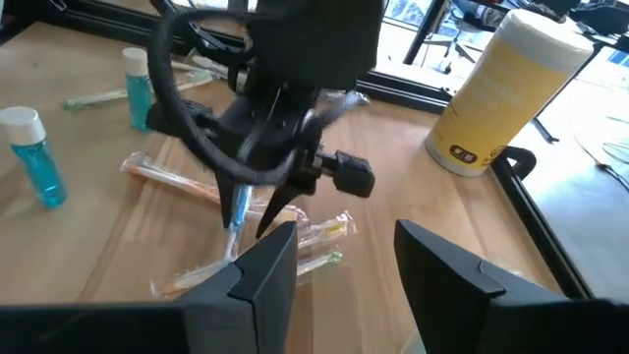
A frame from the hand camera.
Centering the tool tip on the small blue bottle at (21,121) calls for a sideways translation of 0.23 meters left.
